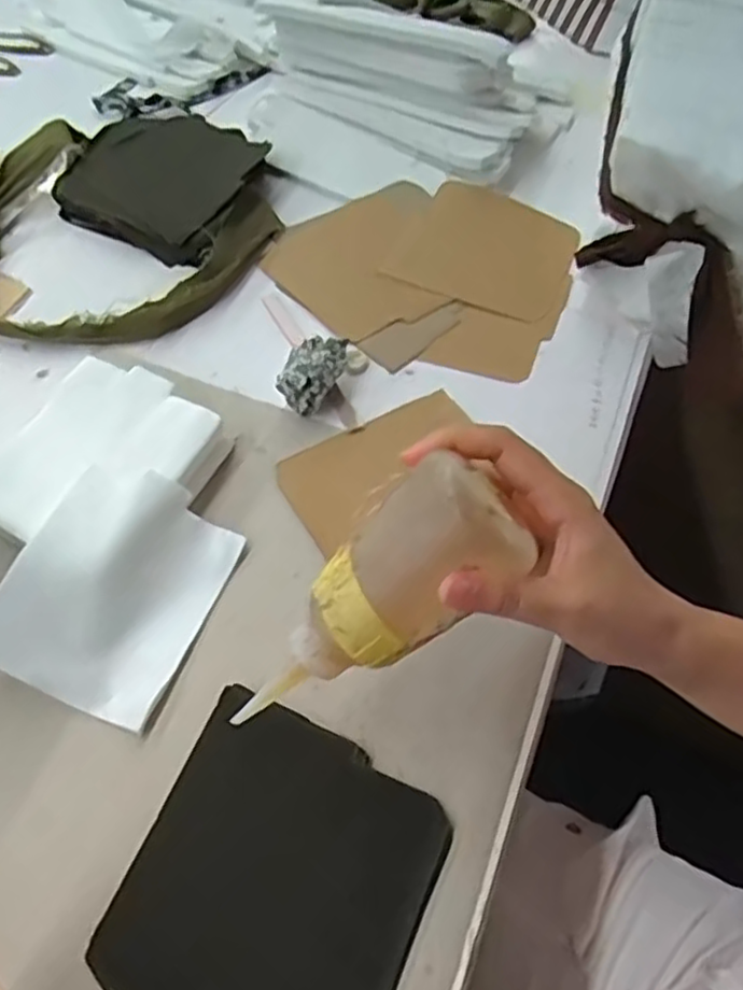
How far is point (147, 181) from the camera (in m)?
0.62
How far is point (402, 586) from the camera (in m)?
0.32
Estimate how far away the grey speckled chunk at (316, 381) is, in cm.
50.8
